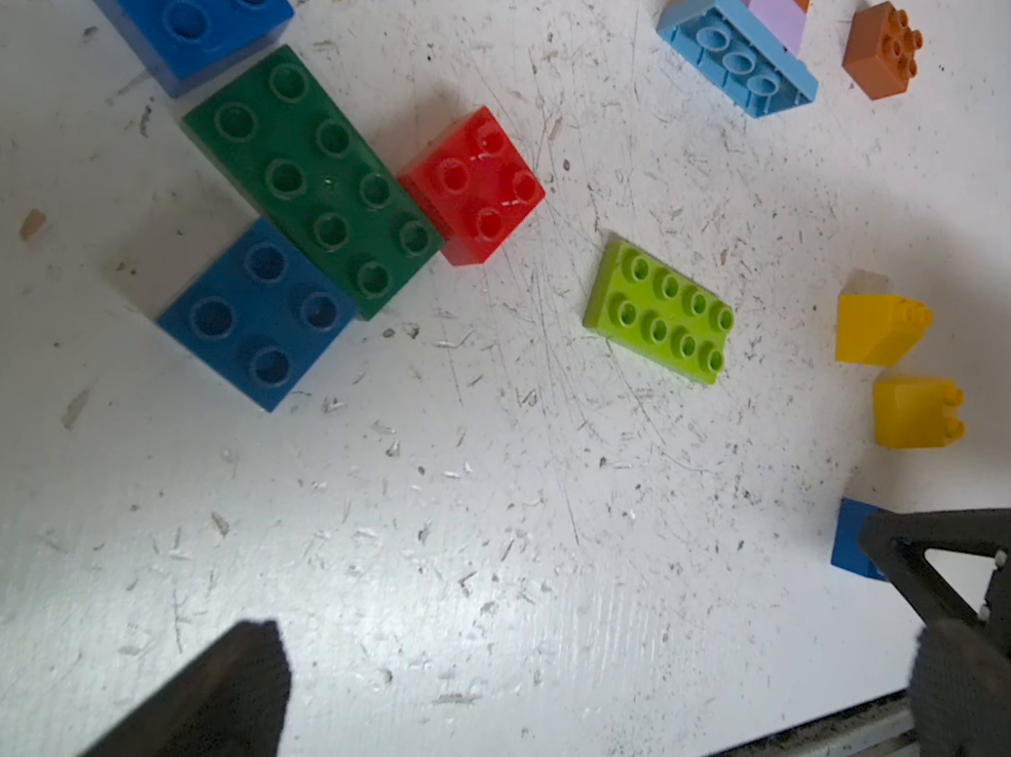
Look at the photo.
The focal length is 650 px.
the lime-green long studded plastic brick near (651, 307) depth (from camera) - 23.8 cm
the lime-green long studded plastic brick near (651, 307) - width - 3.1 cm
